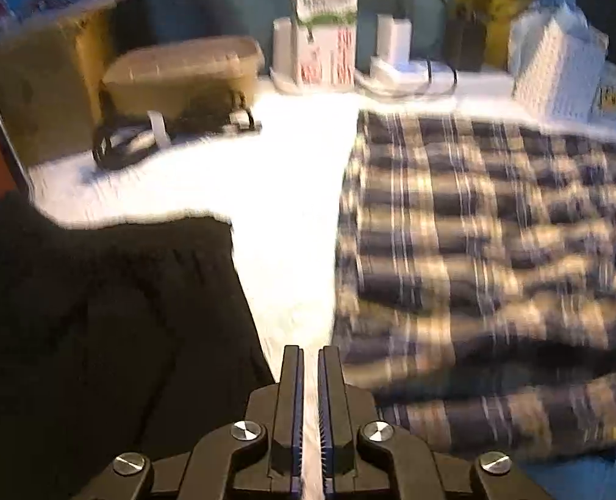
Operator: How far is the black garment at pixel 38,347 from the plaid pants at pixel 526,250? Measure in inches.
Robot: About 11.3 inches, straight-line.
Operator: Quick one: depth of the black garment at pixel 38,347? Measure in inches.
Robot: Roughly 5.8 inches.
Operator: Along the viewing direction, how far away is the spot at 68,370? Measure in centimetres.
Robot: Maybe 14.3 centimetres.
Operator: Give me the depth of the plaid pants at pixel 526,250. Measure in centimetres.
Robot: The camera is 21.2 centimetres from the plaid pants at pixel 526,250.
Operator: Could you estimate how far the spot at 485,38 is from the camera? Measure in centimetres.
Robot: Approximately 34.7 centimetres.
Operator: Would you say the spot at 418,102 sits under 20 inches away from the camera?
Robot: Yes.
